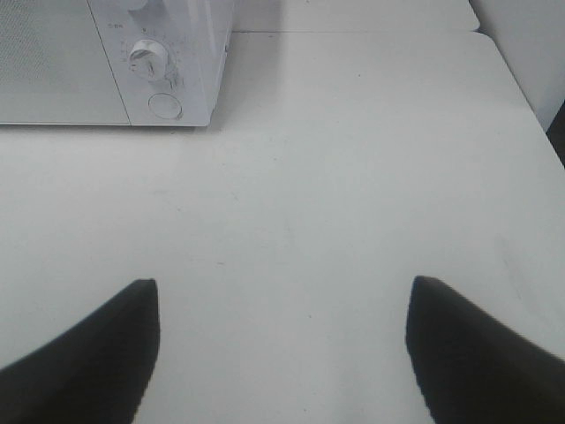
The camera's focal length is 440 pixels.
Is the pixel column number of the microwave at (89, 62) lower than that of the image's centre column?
Yes.
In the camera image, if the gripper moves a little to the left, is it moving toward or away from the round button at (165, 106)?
Toward.
